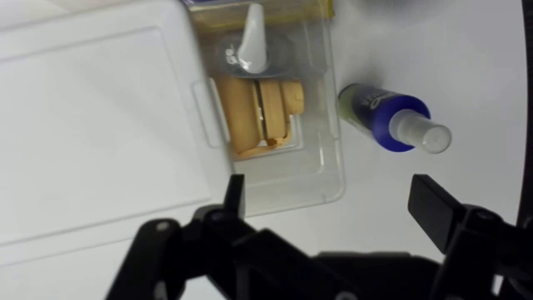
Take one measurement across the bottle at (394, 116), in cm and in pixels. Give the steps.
Actual span ≈ 4.9 cm
Edges: (387, 149), (400, 93)
Span in the image = sqrt((400 - 387)^2 + (149 - 93)^2) = 57 px
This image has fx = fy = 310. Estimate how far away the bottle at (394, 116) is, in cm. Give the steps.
Depth = focal length * actual span / span in the image = 310 * 4.9 / 57 = 26.6 cm
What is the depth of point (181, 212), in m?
0.29
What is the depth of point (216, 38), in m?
0.32
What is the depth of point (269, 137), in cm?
33.2
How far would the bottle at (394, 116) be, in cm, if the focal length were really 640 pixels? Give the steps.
Depth = focal length * actual span / span in the image = 640 * 4.9 / 57 = 55.0 cm
